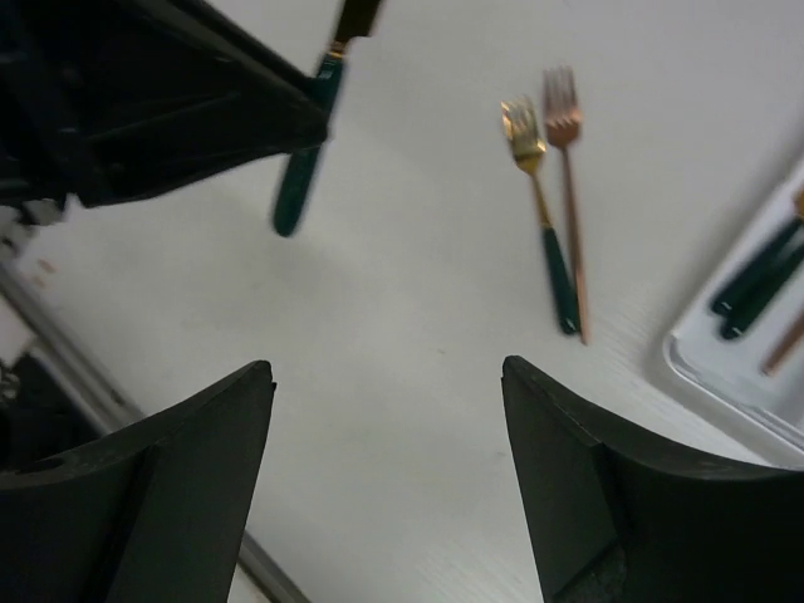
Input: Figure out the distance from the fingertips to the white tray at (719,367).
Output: 27.5 centimeters
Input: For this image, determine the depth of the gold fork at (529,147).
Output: 39.8 centimeters
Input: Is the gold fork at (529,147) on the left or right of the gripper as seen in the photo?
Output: right
